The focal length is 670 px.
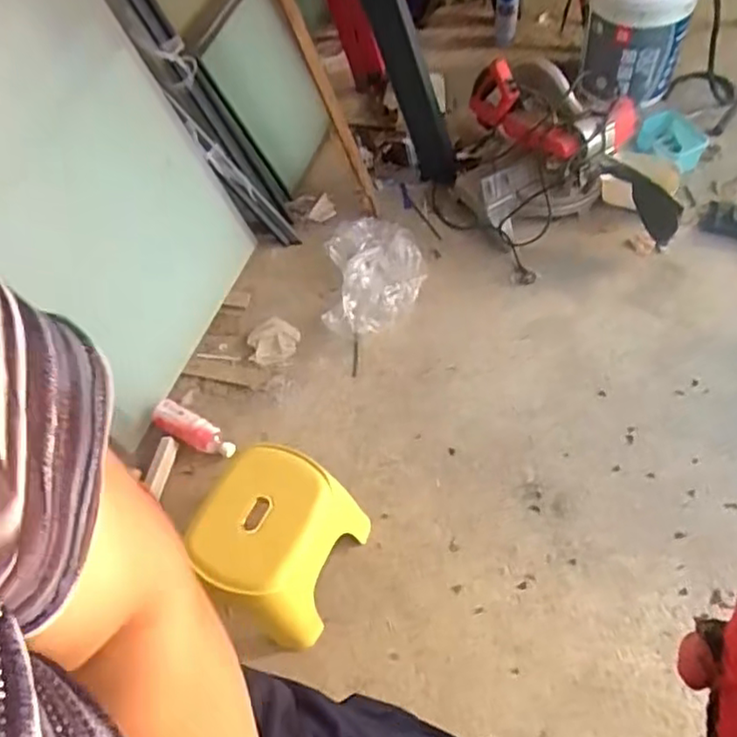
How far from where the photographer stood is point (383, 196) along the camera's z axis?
1.858 meters

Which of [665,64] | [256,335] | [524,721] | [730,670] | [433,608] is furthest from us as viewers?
[665,64]

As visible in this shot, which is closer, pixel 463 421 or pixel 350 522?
pixel 350 522

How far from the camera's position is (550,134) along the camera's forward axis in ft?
5.256

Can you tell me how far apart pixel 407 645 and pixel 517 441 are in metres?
0.474

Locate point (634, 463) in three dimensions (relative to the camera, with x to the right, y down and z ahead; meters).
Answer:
(0.548, 0.195, 1.380)

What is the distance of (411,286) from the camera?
158.4 cm

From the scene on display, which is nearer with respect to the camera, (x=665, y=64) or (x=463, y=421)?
(x=463, y=421)

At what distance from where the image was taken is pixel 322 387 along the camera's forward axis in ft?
5.008

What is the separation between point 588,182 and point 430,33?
120.6 cm

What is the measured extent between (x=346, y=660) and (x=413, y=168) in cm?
126.2

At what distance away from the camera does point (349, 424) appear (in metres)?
1.477

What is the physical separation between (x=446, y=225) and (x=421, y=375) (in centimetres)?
43.6

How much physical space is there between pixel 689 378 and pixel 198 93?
1291 millimetres

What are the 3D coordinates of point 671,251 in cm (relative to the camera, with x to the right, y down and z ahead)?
(76.9, -29.8, 170.0)

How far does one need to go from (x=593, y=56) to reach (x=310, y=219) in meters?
0.959

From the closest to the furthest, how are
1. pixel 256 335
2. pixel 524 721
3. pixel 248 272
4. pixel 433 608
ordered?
1. pixel 524 721
2. pixel 433 608
3. pixel 256 335
4. pixel 248 272

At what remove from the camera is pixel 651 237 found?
162.3 cm

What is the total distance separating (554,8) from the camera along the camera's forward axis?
7.581ft

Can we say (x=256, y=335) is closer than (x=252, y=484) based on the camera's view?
No

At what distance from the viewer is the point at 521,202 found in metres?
1.705

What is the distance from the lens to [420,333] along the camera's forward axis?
1.580m

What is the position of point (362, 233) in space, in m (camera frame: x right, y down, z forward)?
(-0.014, -0.337, 1.673)
